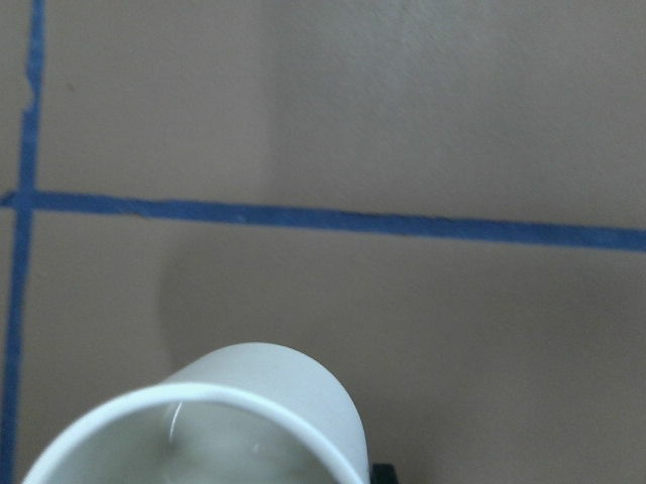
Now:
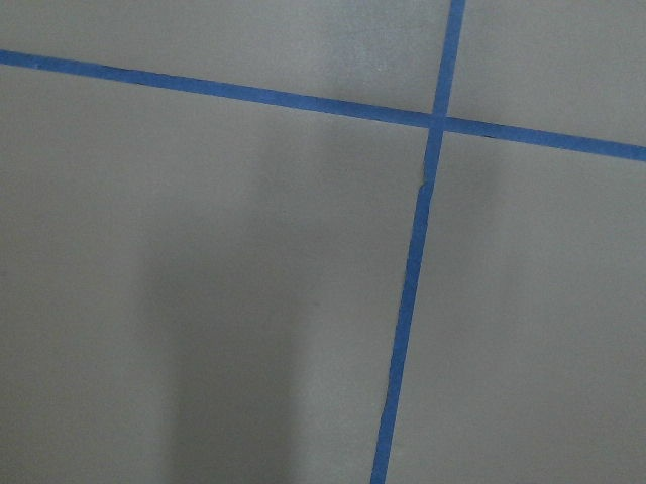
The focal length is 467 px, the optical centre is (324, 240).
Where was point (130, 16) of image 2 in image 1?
[374, 134]
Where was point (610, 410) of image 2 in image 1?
out of view
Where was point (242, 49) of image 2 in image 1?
[553, 168]
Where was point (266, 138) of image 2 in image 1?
[606, 300]
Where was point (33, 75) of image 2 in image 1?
[236, 232]
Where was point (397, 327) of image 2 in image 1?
out of view
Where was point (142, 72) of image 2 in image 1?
[401, 215]
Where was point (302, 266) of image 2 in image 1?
out of view
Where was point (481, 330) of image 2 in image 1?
out of view
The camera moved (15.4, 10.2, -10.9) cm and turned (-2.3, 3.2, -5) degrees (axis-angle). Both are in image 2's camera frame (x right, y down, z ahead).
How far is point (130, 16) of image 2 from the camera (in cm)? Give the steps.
Same point in image 1: (374, 134)
Lens distortion: small
Corrected for the turn = (374, 134) rotated by (2.3, -3.2, 5) degrees = (358, 118)
Parallax in x = 358 − 130 = 228 px
Pixels from centre = 358 − 324 = 34 px
Depth = (focal length × move right − pixels from centre × move ahead) / parallax = (467 × 15.4 − 34 × (-10.9)) / 228 = (7191.8 − (-370.6)) / 228 = 7562.4 / 228 = 33.2 cm
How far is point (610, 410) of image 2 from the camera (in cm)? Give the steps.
Same point in image 1: out of view, so can't triangulate
Depth by eye ≈ 32.4 cm
